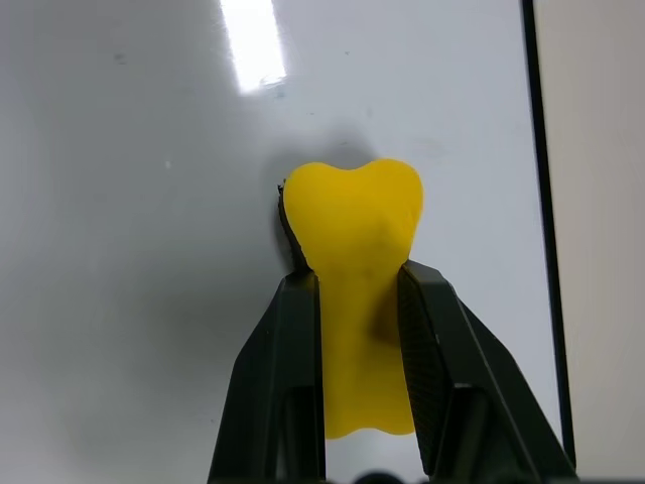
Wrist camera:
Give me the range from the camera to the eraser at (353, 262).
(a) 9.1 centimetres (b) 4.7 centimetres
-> a
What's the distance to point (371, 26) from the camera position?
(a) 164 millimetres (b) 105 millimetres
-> b
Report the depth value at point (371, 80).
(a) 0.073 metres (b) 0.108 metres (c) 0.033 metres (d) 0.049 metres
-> b
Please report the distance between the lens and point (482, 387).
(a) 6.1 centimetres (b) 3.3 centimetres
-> a
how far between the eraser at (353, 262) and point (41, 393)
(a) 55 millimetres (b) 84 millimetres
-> b
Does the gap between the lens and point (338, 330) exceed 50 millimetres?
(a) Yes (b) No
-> a
